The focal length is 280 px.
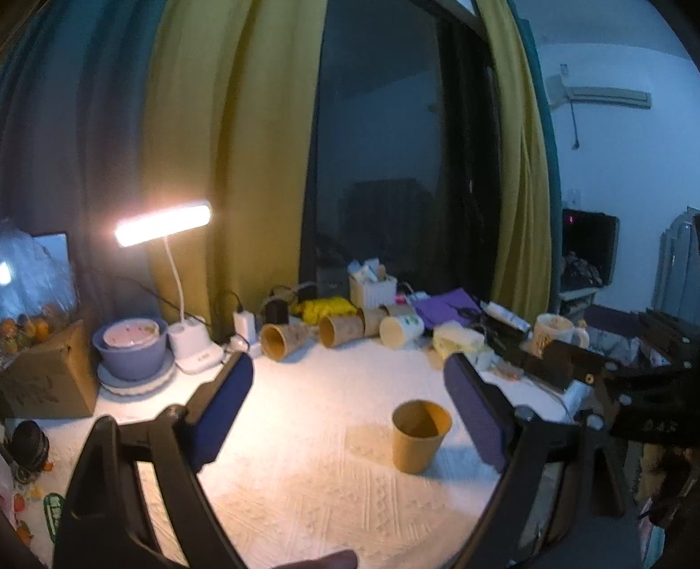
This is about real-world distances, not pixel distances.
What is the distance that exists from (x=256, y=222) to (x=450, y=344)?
0.46 m

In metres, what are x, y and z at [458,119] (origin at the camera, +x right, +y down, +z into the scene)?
(0.522, -0.793, 1.069)

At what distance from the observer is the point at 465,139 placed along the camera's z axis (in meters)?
1.05

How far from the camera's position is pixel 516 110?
2.877ft

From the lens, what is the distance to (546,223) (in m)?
0.99

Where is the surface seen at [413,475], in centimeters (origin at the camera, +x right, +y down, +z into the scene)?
(7.8, 23.3, 26.8)

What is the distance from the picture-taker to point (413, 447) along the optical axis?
0.25 meters

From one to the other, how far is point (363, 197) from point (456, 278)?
672mm

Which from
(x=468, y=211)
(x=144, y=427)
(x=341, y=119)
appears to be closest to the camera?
(x=144, y=427)

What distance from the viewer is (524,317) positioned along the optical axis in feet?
3.46

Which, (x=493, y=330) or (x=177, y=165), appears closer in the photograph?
(x=177, y=165)

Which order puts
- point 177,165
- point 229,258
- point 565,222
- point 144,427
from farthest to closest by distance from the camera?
point 565,222 > point 229,258 > point 177,165 > point 144,427

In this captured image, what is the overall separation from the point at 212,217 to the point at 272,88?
0.30m

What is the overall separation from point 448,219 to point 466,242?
0.510ft

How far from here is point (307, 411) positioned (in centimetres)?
38.8

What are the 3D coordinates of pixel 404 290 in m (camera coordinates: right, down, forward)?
(0.153, 0.016, 0.767)

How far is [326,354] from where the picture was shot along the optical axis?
1.857 ft

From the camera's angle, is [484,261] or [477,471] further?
[484,261]

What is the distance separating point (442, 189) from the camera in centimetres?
116.1

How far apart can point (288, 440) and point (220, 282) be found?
0.37m

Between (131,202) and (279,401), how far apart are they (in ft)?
1.45

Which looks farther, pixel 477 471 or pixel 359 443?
pixel 359 443

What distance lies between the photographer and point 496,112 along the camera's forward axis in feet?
3.21
